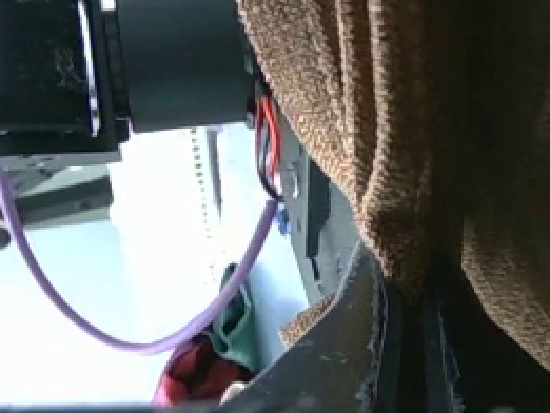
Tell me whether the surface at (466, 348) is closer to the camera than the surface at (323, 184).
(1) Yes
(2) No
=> (1)
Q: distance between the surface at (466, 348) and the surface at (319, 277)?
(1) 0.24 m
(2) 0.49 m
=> (1)
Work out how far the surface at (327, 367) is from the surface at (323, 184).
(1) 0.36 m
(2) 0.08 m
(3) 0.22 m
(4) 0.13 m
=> (3)
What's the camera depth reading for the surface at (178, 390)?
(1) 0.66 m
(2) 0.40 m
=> (1)
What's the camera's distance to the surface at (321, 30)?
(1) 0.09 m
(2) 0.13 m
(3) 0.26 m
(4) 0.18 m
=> (2)
